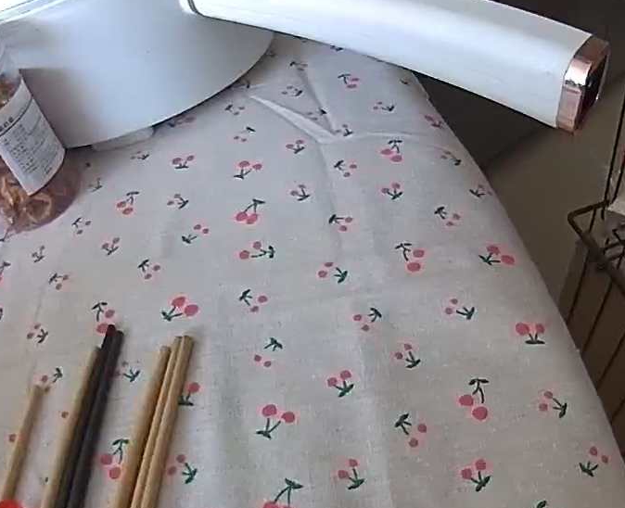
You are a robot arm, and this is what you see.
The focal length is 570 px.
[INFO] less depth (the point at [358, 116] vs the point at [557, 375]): The point at [557, 375]
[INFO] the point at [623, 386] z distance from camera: 16 in
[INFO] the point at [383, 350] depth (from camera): 9 in
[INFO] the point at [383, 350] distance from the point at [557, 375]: 3 in
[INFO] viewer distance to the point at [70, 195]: 13 in
